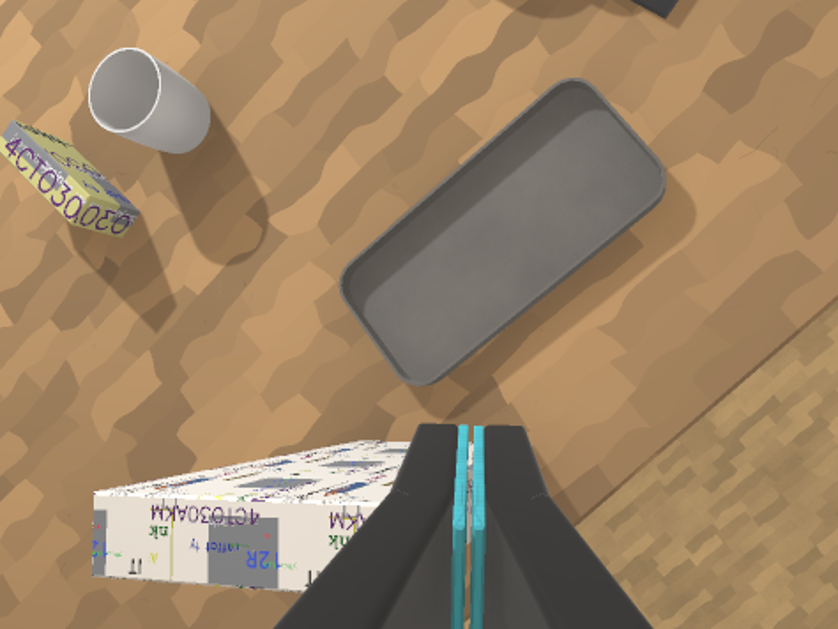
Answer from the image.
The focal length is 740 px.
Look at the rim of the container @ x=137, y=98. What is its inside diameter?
43 millimetres

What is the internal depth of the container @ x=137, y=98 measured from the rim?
40 millimetres

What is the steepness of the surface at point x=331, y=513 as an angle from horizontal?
2°

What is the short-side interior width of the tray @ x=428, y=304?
74 millimetres

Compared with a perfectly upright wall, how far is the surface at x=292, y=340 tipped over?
90°

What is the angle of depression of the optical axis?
70°

